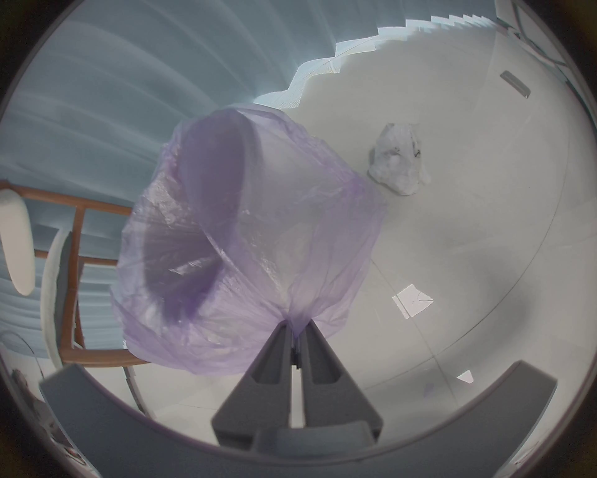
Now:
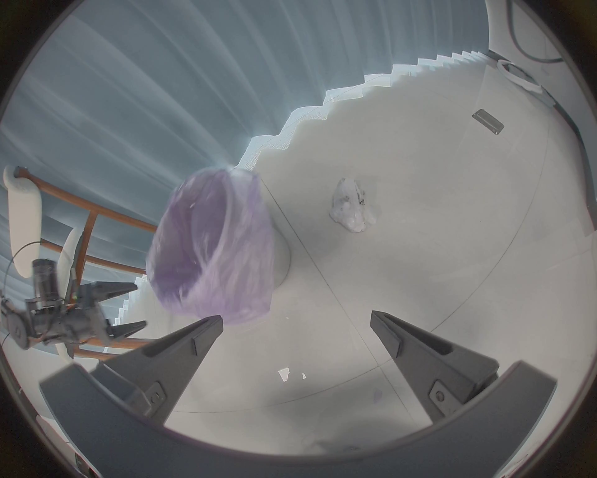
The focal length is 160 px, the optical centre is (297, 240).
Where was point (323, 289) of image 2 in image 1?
[367, 269]
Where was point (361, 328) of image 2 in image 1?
[416, 314]
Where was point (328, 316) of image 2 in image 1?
[375, 302]
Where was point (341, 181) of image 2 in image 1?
[386, 128]
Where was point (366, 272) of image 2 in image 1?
[420, 244]
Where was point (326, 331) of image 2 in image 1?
[374, 321]
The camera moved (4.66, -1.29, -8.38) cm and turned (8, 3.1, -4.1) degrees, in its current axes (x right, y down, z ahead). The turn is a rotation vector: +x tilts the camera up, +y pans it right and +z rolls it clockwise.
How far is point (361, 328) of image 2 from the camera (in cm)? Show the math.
Same point in image 1: (416, 314)
Lens distortion: too large to triangulate
Depth: about 28.8 cm
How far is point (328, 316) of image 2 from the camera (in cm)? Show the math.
Same point in image 1: (375, 302)
Lens distortion: too large to triangulate
Depth: about 32.1 cm
